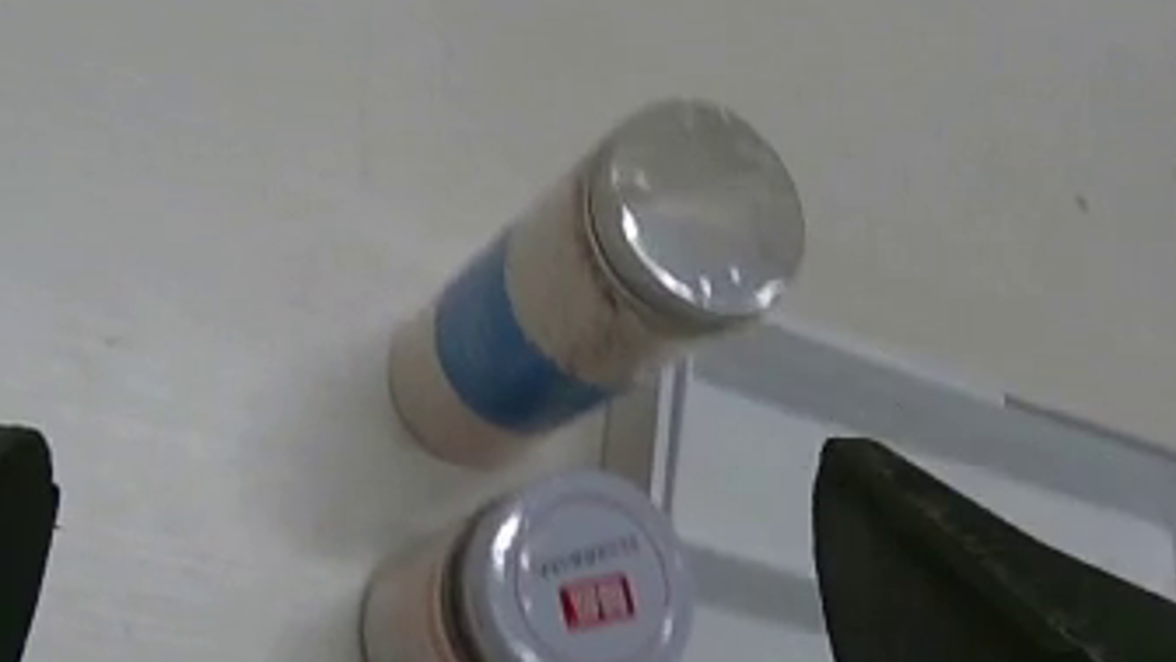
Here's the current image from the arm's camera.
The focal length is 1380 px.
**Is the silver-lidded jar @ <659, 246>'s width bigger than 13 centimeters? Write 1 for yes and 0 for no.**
0

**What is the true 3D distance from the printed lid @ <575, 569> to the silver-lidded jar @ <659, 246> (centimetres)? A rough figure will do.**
Close to 9 centimeters.

